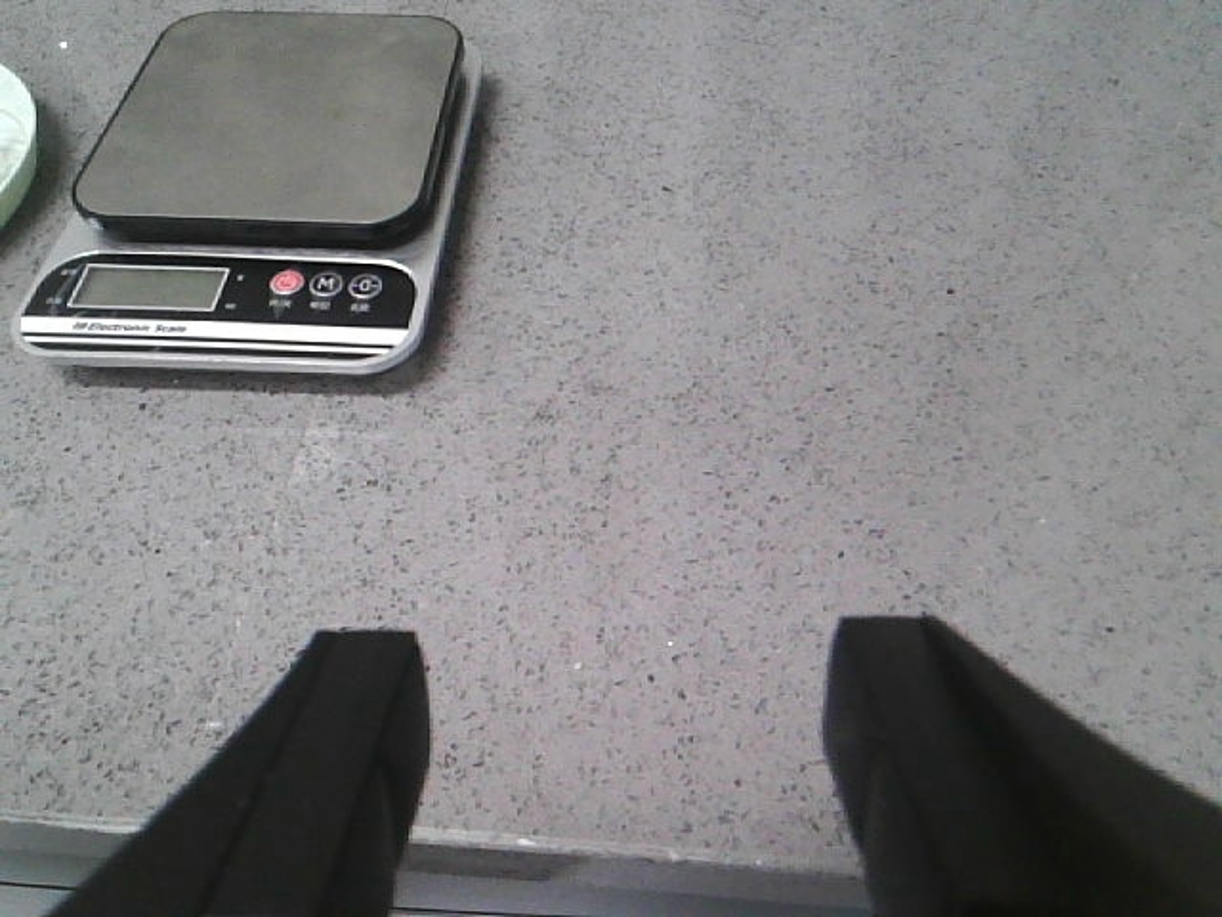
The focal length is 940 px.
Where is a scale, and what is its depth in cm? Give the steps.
Pixel: (264, 186)
Edges: (76, 184), (454, 197)
Size in the image = √((454 - 76)² + (197 - 184)²) = 378 px
Real size ≈ 14.2 cm
Distance = focal length · real size / size in the image = 940 · 14.2 / 378 = 35.3 cm
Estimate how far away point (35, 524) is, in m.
0.315
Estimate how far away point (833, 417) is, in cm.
33.8
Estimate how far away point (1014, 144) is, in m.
0.430
